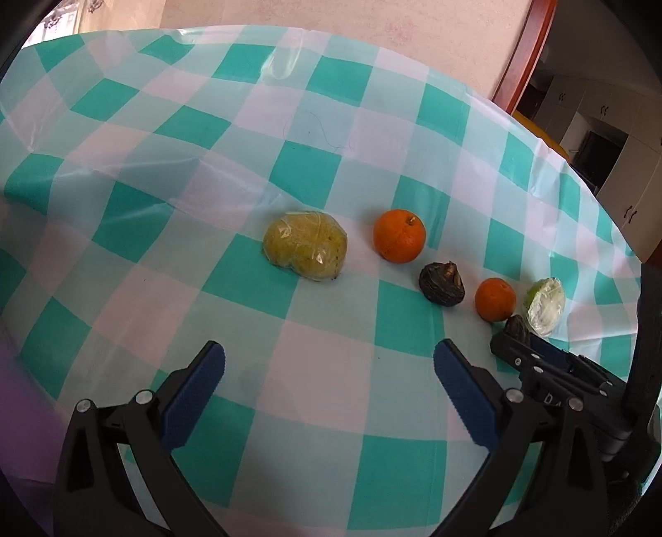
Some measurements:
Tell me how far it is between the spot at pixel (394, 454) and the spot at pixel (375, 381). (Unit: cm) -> 5
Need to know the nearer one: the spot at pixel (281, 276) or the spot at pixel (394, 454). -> spot at pixel (394, 454)
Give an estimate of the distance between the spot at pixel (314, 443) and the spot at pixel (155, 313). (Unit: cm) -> 12
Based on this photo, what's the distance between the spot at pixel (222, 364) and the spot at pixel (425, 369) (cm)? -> 12
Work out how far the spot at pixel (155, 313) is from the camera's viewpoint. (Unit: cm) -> 13
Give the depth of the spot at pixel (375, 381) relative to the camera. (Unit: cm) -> 14
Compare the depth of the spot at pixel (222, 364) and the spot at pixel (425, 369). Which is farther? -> spot at pixel (425, 369)
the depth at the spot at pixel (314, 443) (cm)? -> 11
